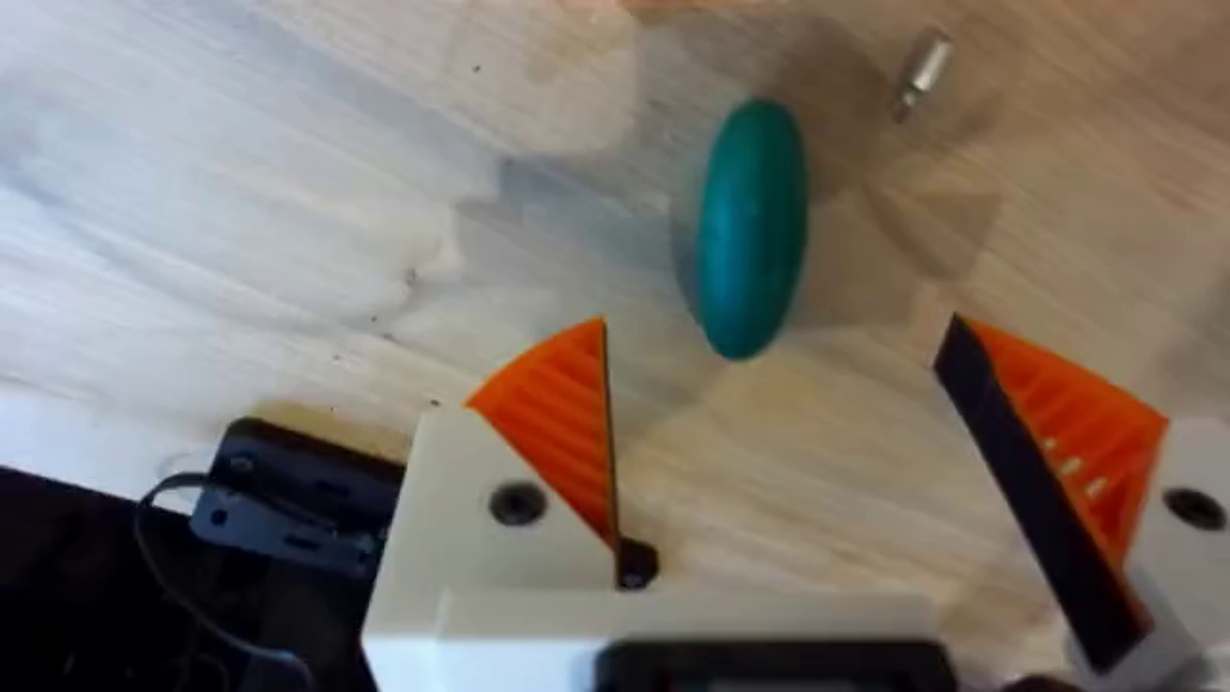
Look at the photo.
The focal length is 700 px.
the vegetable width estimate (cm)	3.2
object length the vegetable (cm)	8.5
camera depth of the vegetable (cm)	21.2
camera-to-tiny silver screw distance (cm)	21.7
